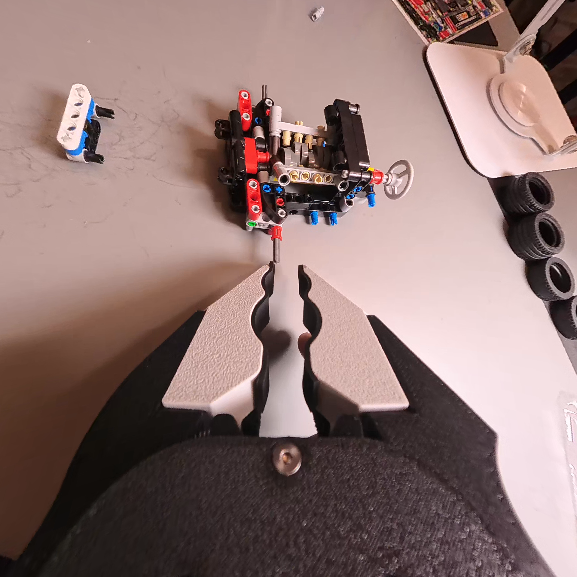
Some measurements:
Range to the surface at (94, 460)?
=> roughly 5.2 centimetres
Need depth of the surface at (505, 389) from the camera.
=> roughly 20.4 centimetres
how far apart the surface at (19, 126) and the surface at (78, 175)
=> roughly 4.1 centimetres
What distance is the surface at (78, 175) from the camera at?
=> roughly 14.3 centimetres
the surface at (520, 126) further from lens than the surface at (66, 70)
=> yes
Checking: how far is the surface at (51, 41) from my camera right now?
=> roughly 15.4 centimetres
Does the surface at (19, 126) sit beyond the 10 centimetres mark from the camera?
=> yes
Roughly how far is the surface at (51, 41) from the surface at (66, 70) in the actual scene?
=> roughly 2.2 centimetres
